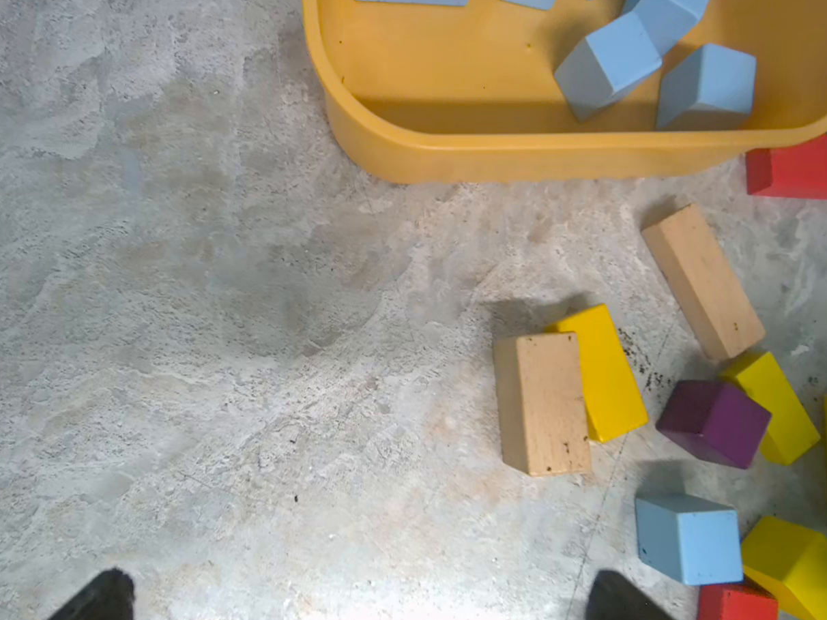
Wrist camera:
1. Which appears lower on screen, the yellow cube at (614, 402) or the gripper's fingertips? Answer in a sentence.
The gripper's fingertips are lower in the camera image.
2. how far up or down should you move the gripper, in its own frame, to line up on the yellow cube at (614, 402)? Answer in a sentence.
The up/down offset of the yellow cube at (614, 402) from the tool axis, in gripper coordinates, is 4.6cm down.
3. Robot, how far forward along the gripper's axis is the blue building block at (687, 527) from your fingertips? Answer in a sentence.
The along-axis distance from the fingertips to the blue building block at (687, 527) works out to 8.6cm.
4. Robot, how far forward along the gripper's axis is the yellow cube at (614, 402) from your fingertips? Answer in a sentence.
The along-axis distance from the fingertips to the yellow cube at (614, 402) works out to 12.4cm.
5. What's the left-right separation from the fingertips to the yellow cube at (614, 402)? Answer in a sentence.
To be in line with the yellow cube at (614, 402), the fingertips should slide 12.6cm right.
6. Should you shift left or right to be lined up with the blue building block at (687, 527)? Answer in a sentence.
Horizontally, the blue building block at (687, 527) is offset from the gripper to the right.
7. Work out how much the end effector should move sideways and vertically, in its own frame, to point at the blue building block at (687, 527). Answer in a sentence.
Aligning the claw with the blue building block at (687, 527) in the tool frame takes 15.0cm right and 8.3cm down.
